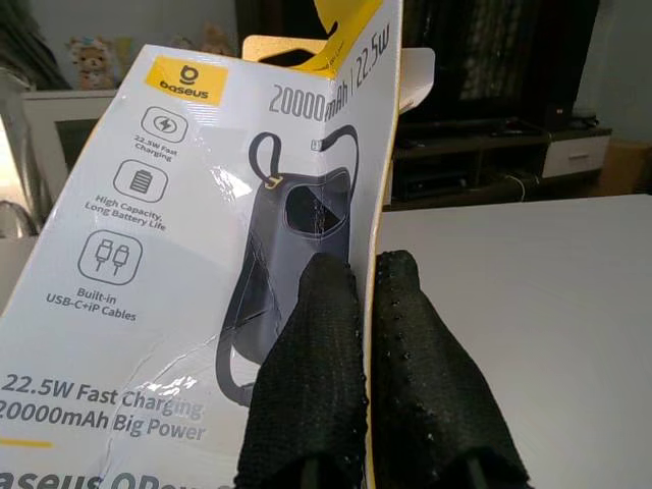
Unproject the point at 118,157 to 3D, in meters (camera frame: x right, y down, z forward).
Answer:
(-0.063, -0.025, 0.124)

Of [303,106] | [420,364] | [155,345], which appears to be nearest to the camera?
[420,364]

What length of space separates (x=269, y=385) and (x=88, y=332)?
0.066 metres

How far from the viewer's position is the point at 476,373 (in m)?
0.063

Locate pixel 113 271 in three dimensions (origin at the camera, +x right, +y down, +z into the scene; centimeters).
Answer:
(-5.8, 0.8, 11.2)

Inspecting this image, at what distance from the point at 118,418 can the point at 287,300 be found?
0.051 m

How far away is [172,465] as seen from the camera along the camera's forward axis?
0.096 m

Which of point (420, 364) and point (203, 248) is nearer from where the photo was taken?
point (420, 364)

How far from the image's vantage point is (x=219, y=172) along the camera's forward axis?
0.137m

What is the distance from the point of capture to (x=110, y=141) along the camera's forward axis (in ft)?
0.410

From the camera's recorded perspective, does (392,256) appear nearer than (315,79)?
Yes

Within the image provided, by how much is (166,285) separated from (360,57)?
91 millimetres

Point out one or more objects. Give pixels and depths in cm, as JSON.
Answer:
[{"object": "package", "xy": [195, 255], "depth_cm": 12.4}]

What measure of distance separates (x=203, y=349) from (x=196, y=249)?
0.100 feet

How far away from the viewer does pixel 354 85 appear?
0.131 metres

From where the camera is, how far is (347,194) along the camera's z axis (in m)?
0.120

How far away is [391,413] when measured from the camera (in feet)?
0.200

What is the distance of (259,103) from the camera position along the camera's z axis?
0.148 meters
